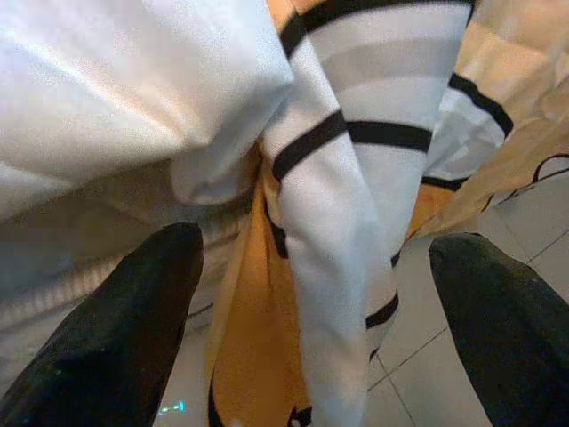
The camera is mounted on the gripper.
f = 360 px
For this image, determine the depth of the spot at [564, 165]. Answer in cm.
42.0 cm.

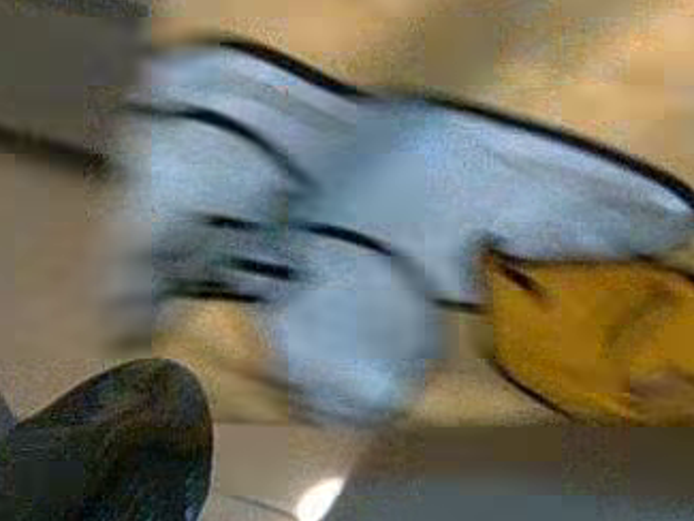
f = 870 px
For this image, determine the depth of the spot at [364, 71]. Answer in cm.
33.1 cm.

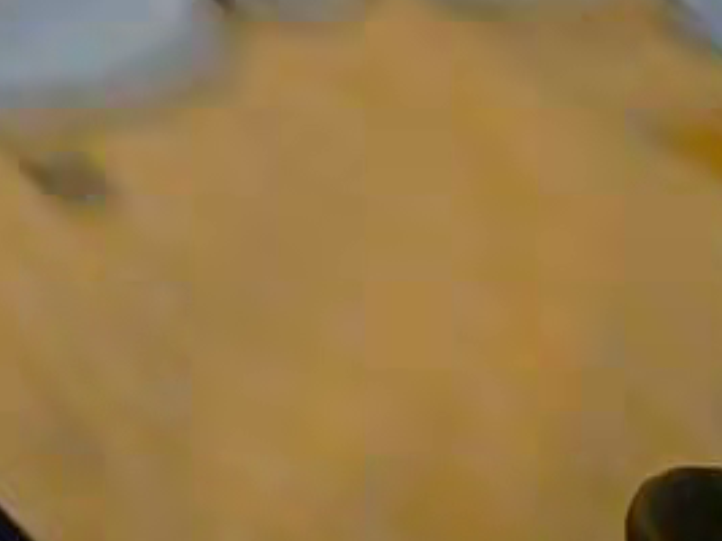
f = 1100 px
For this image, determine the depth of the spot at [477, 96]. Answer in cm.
30.8 cm.

